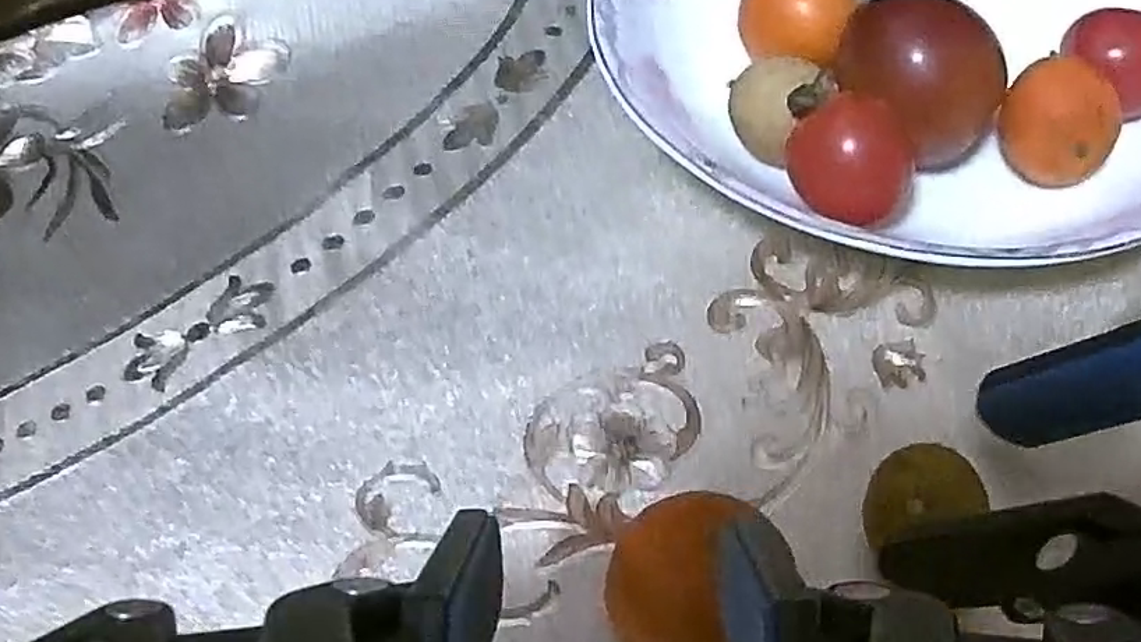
Is the large dark red tomato located at 914,49 under 1.9 centimeters wide? (Y/N)
Answer: N.
Keeping the camera still, which direction would the orange fruit located at 1060,119 have to move to be centred left-to-right in the image? Answer left or right.
Answer: Left.
In camera terms, the target is the large dark red tomato located at 914,49: what left/right, up/down and forward/back move should the orange fruit located at 1060,119 make to get there?
Answer: 3.6 centimeters to the left / 1.4 centimeters up / 0.2 centimeters back.
